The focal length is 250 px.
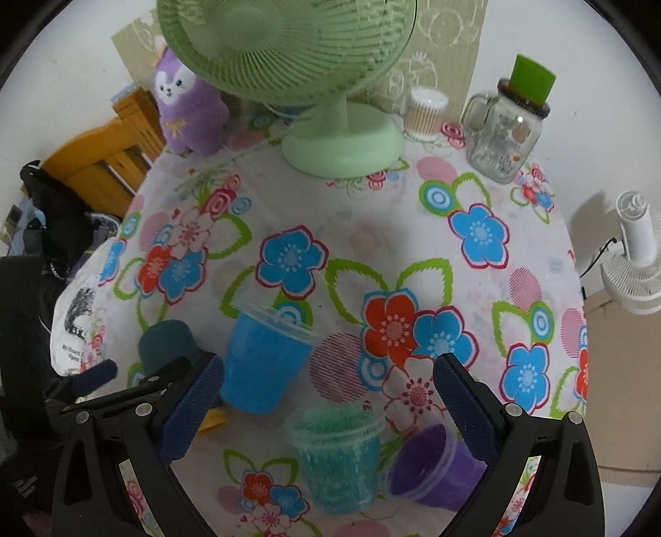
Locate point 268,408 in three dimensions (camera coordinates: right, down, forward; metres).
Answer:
(-0.046, 0.097, 0.175)

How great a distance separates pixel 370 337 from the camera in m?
0.228

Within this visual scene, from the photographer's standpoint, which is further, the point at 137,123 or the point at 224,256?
the point at 137,123

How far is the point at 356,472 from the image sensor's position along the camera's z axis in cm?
13.7

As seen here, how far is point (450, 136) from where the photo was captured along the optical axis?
1.063 ft

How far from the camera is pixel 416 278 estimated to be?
24.5 centimetres

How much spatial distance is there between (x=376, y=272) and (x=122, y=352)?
1.082 ft

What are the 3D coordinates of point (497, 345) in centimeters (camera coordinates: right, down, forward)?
(17.1, 6.5, 21.2)

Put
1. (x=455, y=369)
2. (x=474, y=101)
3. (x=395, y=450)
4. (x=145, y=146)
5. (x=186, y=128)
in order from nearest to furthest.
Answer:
(x=455, y=369), (x=395, y=450), (x=474, y=101), (x=186, y=128), (x=145, y=146)

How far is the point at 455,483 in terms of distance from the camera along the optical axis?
11.9cm

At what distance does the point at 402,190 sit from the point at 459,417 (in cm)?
26.6

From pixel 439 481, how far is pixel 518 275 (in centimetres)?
23.4

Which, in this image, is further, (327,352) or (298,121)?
(298,121)

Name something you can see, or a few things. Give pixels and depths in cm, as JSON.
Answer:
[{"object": "upright blue cup", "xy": [265, 359], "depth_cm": 16.9}]

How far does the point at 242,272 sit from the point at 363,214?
148mm

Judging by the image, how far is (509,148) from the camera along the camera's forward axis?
22.4 cm

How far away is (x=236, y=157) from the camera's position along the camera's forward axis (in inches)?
13.17

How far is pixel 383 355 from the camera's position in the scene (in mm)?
221
